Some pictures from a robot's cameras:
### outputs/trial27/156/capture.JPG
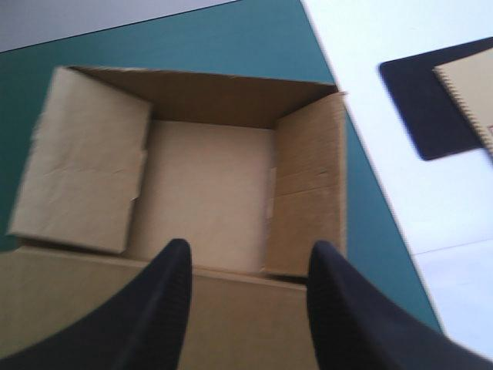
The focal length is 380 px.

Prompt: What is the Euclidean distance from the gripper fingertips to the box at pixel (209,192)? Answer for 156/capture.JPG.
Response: 33 cm

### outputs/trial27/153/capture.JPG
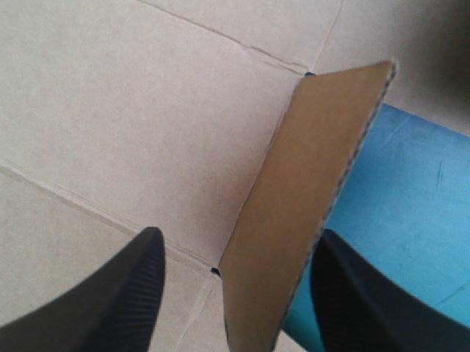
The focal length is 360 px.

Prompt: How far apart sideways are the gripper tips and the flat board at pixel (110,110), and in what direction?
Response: Left: 6 cm

